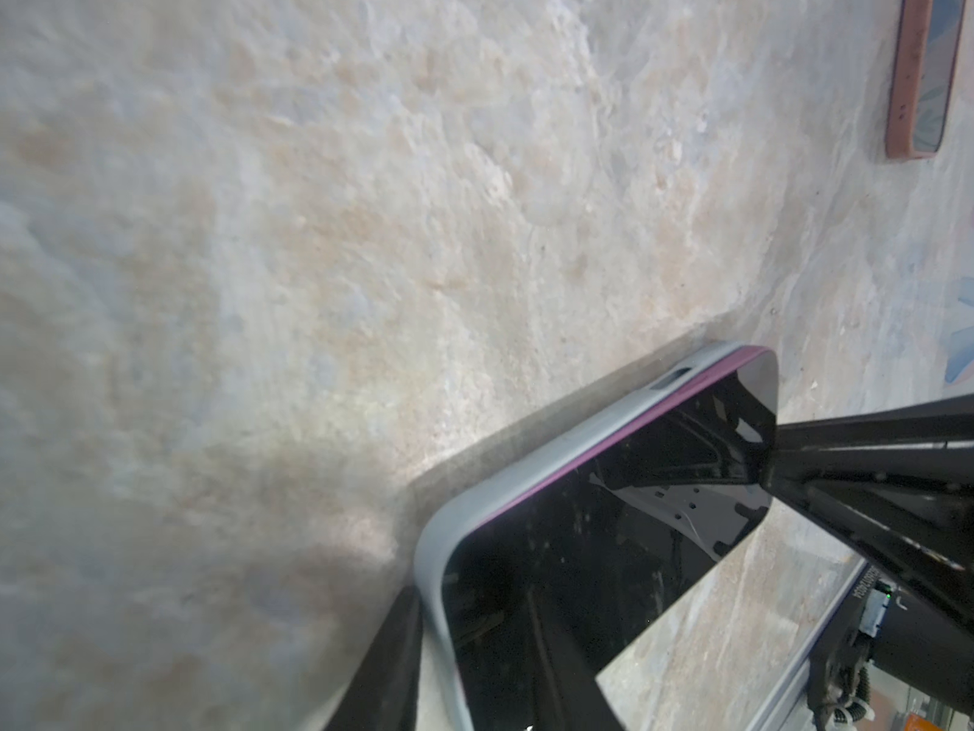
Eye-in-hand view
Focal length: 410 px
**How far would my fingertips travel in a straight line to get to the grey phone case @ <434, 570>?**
~1.5 cm

